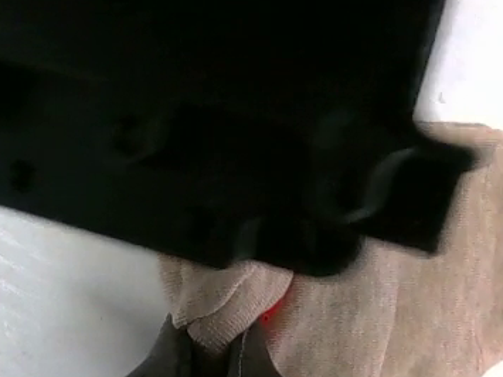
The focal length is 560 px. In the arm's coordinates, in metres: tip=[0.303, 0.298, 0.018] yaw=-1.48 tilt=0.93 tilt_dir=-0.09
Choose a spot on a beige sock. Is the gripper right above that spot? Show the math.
Beige sock: pixel (405, 318)
Spot straight below the gripper: (209, 325)
Error right in the image ≈ 0.057 m
Error up in the image ≈ 0.002 m
Image right, in the arm's axes = (cos(yaw), sin(yaw)) = (cos(-1.48), sin(-1.48)) = (0.091, -0.996)
Image up, in the arm's axes = (-sin(yaw), cos(yaw)) = (0.996, 0.091)
Move = error right * image right + error up * image up = 0.057 * (0.091, -0.996) + 0.002 * (0.996, 0.091) = (0.007, -0.057) m
New position = tip + move = (0.303, 0.298) + (0.007, -0.057) = (0.310, 0.241) m
Distance to move = sqrt(0.007^2 + (-0.057)^2) = 0.057 m
Lined up (within 0.02 m)? 0.057 >= 0.02, so no
